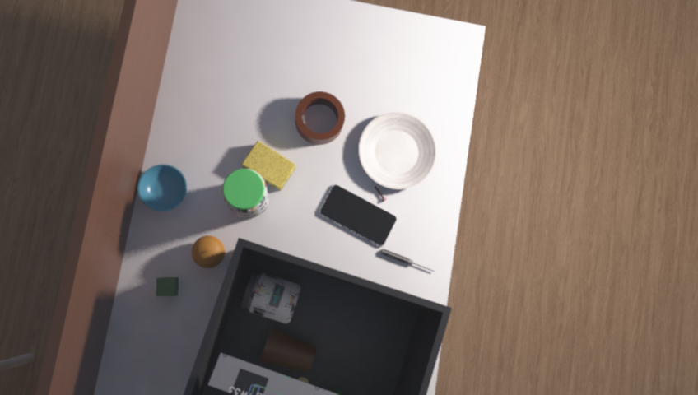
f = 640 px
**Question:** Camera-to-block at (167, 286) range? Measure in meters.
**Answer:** ~1.28 m

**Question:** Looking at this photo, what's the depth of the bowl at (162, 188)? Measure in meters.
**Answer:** ~1.34 m

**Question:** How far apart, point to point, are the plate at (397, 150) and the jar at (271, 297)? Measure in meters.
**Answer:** ~0.42 m

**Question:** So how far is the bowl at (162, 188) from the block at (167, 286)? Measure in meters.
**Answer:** ~0.21 m

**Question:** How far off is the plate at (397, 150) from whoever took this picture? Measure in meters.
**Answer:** ~1.40 m

